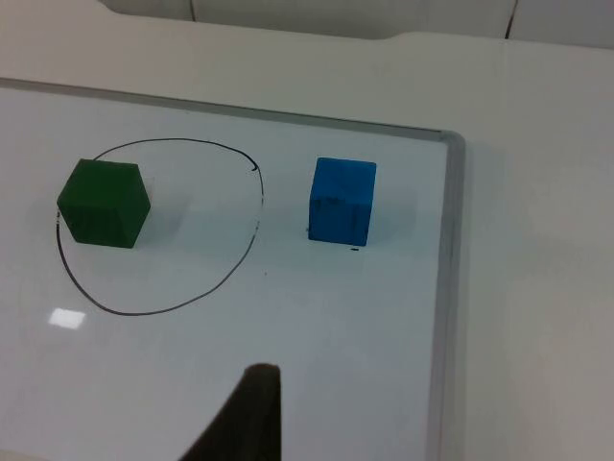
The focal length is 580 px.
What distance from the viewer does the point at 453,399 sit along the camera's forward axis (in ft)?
1.306

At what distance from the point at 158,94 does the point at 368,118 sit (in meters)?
0.227

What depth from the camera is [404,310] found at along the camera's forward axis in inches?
17.38

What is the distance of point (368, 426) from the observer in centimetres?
38.2

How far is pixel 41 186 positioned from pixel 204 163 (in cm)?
14.7

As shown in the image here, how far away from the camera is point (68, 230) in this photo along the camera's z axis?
19.59 inches

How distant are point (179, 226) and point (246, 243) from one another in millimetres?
61

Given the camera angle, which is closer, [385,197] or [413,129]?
[385,197]

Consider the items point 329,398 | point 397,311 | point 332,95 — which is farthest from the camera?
point 332,95

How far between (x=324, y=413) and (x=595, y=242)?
0.275 meters

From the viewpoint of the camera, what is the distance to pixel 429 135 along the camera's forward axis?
1.887ft

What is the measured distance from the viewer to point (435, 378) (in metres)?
0.405

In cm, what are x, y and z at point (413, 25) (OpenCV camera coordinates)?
(13.1, -27.0, 71.6)

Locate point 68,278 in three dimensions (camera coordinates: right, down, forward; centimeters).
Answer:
(-18.8, 2.4, 46.6)

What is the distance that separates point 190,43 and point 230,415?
673 millimetres

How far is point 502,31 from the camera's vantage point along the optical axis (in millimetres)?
700

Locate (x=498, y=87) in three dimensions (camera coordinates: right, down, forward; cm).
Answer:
(20.7, -17.2, 63.4)

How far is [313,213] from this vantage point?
0.463 meters

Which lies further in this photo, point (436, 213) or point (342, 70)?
point (342, 70)

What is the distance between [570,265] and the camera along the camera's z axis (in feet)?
1.557

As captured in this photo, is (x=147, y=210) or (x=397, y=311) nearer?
(x=397, y=311)

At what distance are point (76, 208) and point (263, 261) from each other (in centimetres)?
14.9

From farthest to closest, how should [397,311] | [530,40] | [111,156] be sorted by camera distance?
[530,40], [111,156], [397,311]
